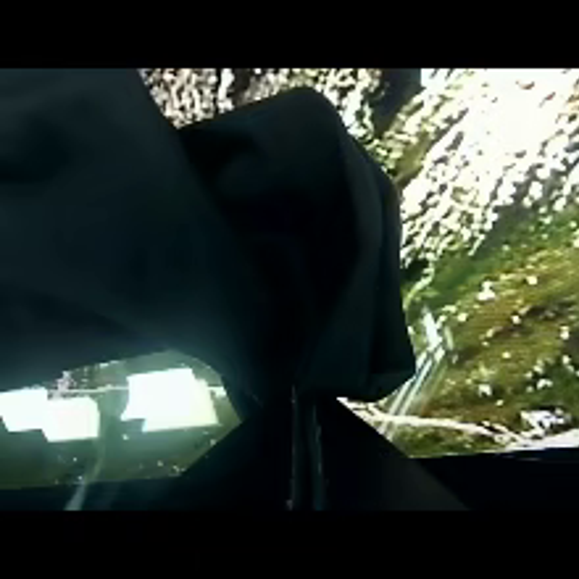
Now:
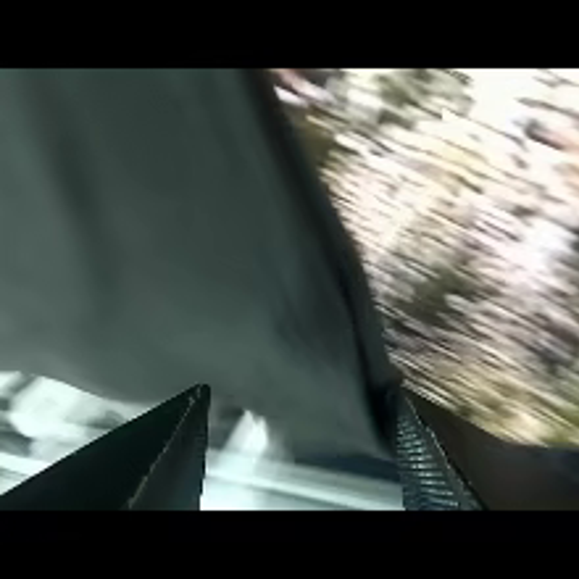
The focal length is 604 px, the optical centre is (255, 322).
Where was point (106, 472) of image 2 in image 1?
on the gripper
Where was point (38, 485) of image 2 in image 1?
on the gripper
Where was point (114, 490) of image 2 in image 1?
on the gripper
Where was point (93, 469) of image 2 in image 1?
on the gripper
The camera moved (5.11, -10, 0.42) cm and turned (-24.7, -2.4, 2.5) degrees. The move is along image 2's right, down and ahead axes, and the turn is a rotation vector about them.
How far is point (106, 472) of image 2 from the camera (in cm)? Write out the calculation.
Match in image 1: it moves with the camera, so can't triangulate
Depth by eye: about 11.7 cm
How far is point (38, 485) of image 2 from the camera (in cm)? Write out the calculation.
Match in image 1: it moves with the camera, so can't triangulate
Depth by eye: about 11.2 cm
